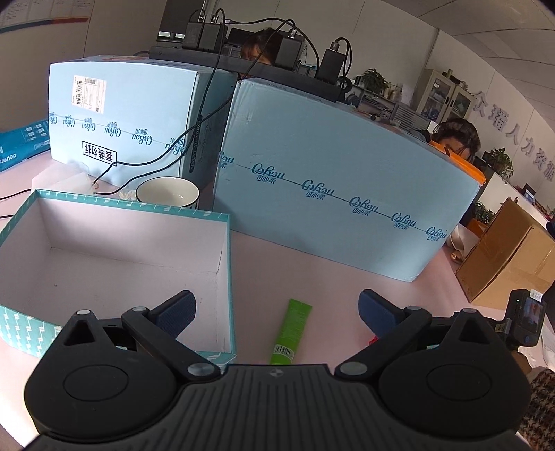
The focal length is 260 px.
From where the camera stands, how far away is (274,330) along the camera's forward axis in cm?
35.1

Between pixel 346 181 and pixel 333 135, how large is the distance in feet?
0.263

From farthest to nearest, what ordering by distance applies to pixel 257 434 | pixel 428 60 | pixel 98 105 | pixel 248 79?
1. pixel 428 60
2. pixel 98 105
3. pixel 248 79
4. pixel 257 434

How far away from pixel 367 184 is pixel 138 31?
9.458 ft

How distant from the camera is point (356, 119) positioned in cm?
34.6

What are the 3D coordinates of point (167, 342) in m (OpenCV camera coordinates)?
(-0.034, 0.034, 0.072)

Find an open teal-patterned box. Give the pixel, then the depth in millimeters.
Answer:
(114, 243), 333 millimeters

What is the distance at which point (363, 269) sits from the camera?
514 millimetres

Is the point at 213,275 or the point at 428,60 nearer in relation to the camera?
the point at 213,275

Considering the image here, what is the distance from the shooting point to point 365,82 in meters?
2.993

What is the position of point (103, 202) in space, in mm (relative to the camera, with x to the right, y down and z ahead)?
(-229, -41, 288)

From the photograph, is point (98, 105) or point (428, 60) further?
point (428, 60)

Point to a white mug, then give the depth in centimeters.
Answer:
[168,193], 43.7 centimeters

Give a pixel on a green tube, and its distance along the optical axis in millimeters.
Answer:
[291, 331], 348 millimeters

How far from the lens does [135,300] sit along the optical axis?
1.029 feet

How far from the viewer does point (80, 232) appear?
30.7cm

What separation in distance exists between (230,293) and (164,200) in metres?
0.267

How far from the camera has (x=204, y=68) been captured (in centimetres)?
37.9

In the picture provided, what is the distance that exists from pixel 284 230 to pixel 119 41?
8.619 feet

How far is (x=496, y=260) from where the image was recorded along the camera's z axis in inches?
18.68
